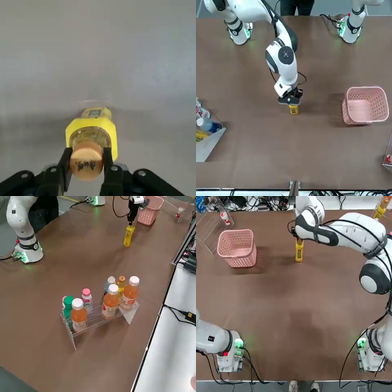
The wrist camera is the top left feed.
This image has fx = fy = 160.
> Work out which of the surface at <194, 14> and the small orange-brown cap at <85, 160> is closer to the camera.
the small orange-brown cap at <85, 160>
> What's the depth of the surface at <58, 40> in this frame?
35 cm
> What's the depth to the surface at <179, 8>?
34 cm
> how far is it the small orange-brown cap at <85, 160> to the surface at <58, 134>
24 cm
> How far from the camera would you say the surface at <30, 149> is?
36 cm
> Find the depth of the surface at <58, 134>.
36 cm
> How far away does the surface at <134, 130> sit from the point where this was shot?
35 cm
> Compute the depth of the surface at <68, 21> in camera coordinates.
35 cm
